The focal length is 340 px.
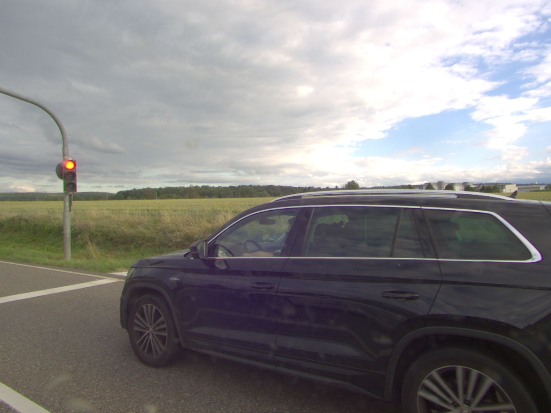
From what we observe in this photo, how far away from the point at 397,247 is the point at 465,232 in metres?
0.43

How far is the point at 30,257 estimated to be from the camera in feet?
37.7

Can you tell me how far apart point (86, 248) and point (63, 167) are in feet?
16.5

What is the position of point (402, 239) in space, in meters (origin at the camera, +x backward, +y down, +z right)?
(-2.33, 0.22, 0.88)

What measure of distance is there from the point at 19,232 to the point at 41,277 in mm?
16534

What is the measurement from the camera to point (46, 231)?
763 inches

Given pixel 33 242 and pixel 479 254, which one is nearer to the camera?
pixel 479 254

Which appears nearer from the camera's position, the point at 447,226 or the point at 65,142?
the point at 447,226

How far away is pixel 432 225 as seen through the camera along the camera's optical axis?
222 cm

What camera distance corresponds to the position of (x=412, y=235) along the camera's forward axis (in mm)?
2429

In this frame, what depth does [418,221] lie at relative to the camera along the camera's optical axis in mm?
2250

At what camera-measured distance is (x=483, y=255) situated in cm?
202

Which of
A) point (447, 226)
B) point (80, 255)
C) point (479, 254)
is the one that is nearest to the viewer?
point (479, 254)

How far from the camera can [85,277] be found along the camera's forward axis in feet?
27.1

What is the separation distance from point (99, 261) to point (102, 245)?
569cm

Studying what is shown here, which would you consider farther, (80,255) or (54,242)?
(54,242)

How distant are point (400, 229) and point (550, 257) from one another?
0.80 meters

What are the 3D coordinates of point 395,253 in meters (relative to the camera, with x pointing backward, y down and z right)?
(-2.37, 0.32, 0.84)

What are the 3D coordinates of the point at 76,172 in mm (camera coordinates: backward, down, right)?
(-12030, -1153, -7083)

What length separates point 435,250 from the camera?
7.18ft

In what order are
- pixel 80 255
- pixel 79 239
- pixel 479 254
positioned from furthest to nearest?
pixel 79 239 > pixel 80 255 > pixel 479 254

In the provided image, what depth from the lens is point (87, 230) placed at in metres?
17.1

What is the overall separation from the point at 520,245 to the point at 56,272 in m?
10.1
